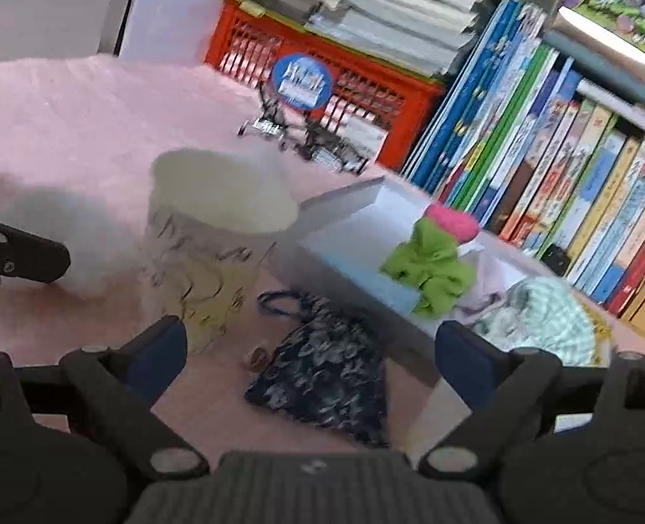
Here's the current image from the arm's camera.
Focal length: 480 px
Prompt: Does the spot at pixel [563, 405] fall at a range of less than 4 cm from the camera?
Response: no

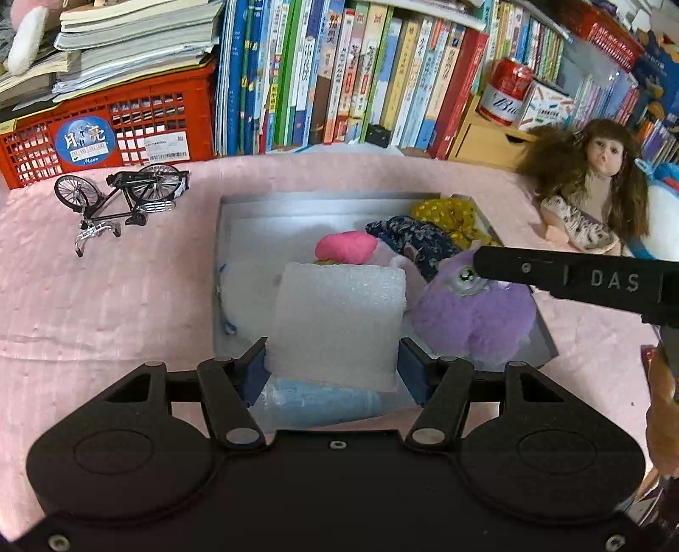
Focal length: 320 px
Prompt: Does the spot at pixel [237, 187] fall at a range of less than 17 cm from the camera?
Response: no

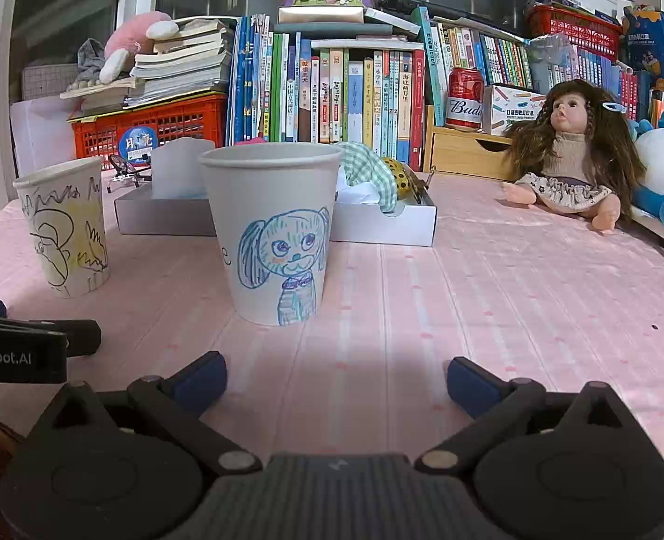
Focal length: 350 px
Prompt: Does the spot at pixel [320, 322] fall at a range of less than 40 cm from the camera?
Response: yes

